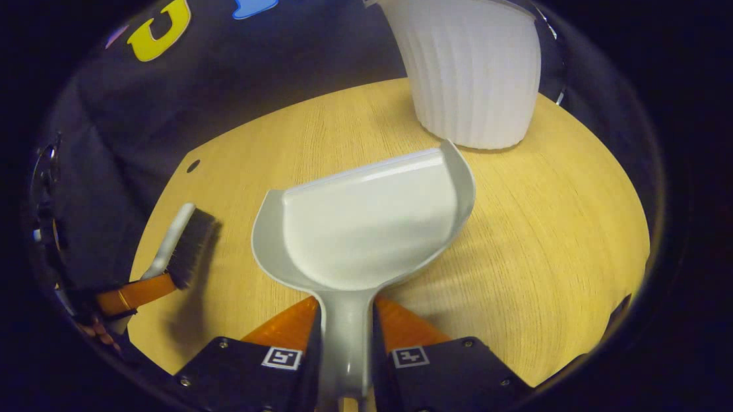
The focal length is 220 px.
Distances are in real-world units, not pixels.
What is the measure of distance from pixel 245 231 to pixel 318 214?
11.4cm

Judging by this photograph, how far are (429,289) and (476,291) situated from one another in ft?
0.12

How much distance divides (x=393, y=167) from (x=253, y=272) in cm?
18.3

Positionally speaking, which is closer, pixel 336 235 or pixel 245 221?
pixel 336 235

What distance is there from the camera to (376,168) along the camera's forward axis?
192 mm

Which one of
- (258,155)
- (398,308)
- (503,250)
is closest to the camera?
(398,308)

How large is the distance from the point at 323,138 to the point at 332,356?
315 millimetres

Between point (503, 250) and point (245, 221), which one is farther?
point (245, 221)

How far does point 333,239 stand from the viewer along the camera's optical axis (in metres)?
0.17

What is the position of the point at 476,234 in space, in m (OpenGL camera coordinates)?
(0.097, -0.026, -0.172)

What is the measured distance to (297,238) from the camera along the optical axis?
0.597ft

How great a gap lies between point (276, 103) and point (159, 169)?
62.5 cm

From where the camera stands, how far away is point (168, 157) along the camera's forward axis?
53.3 centimetres

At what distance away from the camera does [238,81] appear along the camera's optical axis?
36.3cm

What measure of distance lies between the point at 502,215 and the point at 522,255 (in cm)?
4.8

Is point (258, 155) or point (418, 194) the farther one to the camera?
point (258, 155)

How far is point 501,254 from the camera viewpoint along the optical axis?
6.05 inches

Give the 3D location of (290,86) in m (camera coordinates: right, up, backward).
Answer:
(-0.161, 0.318, -0.407)

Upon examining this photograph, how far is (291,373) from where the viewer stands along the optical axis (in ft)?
0.16

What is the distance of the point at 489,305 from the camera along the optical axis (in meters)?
0.13

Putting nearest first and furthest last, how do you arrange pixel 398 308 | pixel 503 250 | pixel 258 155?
pixel 398 308 → pixel 503 250 → pixel 258 155

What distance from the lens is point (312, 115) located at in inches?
14.96

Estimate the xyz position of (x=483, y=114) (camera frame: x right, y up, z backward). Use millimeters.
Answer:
(125, 110, -186)
